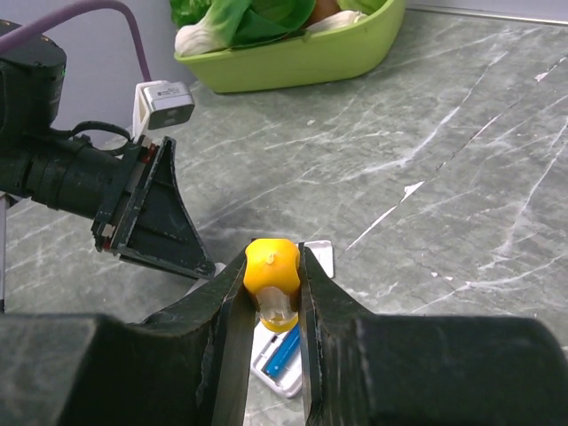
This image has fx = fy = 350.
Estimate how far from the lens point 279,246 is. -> 11.2 centimeters
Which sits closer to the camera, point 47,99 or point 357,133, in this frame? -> point 47,99
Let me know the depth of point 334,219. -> 33.1 centimeters
